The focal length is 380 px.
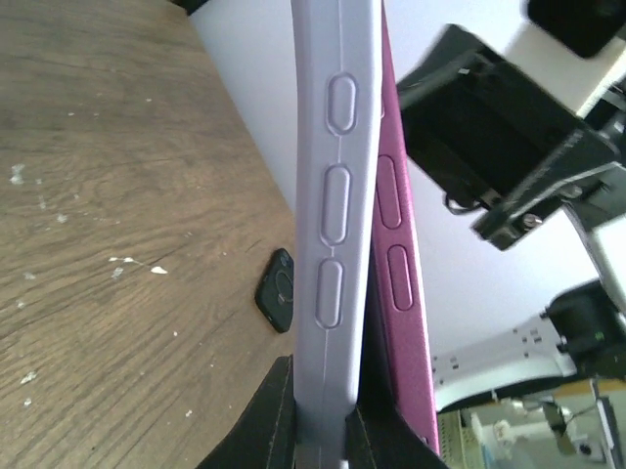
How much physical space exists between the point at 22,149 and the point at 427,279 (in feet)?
2.36

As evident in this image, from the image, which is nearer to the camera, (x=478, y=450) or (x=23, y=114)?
(x=23, y=114)

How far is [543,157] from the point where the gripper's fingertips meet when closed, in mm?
162

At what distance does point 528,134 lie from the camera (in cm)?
18.7

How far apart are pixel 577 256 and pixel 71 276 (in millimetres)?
824

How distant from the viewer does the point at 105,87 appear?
1.473 ft

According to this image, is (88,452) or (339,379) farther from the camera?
(88,452)

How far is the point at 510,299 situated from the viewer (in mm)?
792

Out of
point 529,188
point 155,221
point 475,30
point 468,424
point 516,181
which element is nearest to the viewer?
point 529,188

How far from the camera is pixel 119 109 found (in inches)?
18.00

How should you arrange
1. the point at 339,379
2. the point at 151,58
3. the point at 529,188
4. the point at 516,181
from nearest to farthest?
the point at 339,379, the point at 529,188, the point at 516,181, the point at 151,58

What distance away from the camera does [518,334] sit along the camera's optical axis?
478 millimetres

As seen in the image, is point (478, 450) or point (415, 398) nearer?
point (415, 398)

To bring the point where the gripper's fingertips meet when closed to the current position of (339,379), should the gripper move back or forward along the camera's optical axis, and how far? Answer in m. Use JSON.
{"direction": "back", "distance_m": 0.031}

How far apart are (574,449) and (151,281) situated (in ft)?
3.27

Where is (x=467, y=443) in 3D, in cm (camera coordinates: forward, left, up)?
(111.7, -44.2, -60.5)

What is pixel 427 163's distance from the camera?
8.60 inches

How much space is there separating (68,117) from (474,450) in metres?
1.24

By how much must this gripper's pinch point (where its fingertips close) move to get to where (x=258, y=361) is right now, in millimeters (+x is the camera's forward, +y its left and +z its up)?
(404, 77, -126)

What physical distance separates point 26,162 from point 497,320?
83.5cm

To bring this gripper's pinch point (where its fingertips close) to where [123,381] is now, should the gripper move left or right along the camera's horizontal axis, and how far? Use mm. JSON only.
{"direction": "left", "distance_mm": 165}

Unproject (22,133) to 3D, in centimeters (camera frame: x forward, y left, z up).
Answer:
(33.3, 25.9, 9.2)

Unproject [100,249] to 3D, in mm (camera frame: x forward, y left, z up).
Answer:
(355, 202, -11)

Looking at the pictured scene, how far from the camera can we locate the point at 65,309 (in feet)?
1.00

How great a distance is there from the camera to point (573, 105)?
18.7cm

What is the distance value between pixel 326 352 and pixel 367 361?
0.050 feet

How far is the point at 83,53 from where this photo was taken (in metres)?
0.44
